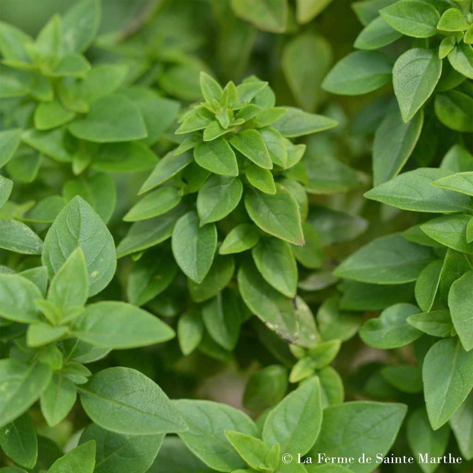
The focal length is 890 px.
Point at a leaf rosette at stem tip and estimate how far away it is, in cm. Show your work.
Position in the image: (233, 206)
Edges: (227, 348), (238, 85)
Size in the image = sqrt((238 - 227)^2 + (348 - 85)^2) = 263 px
Real size ≈ 5.7 cm
Distance from the camera = focal length * real size / size in the image = 890 * 5.7 / 263 = 19.3 cm
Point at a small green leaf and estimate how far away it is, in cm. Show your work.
Position in the image: (129, 403)
Edges: (81, 386), (185, 426)
Size in the image = sqrt((185 - 81)^2 + (426 - 386)^2) = 111 px
Real size ≈ 2.1 cm
Distance from the camera = focal length * real size / size in the image = 890 * 2.1 / 111 = 16.8 cm
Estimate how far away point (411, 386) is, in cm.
20.8
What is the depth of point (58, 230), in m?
0.176
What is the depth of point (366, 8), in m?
0.216
